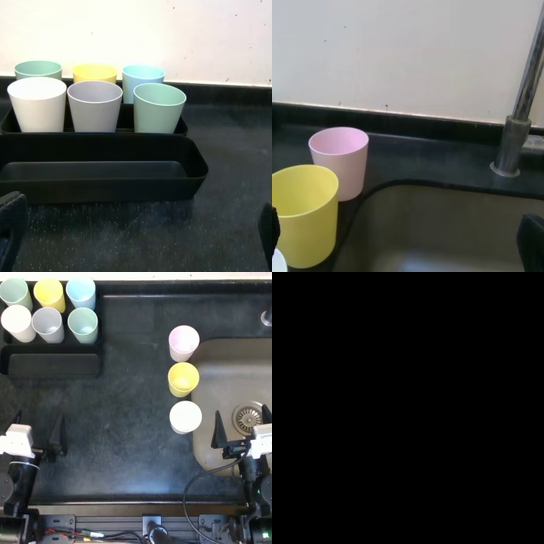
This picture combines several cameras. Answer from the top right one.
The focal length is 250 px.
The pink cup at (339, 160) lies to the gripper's left.
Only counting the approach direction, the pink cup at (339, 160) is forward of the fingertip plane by 17 cm.
